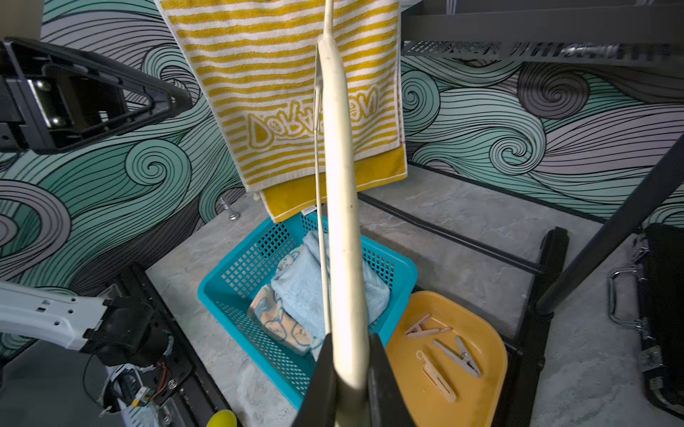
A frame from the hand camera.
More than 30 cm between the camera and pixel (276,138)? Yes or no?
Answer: yes
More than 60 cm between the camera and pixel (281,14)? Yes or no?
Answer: no
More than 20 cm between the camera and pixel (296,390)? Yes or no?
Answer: yes
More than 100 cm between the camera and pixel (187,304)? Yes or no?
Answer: no
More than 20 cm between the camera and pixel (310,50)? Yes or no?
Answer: yes
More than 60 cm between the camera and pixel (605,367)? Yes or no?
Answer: no
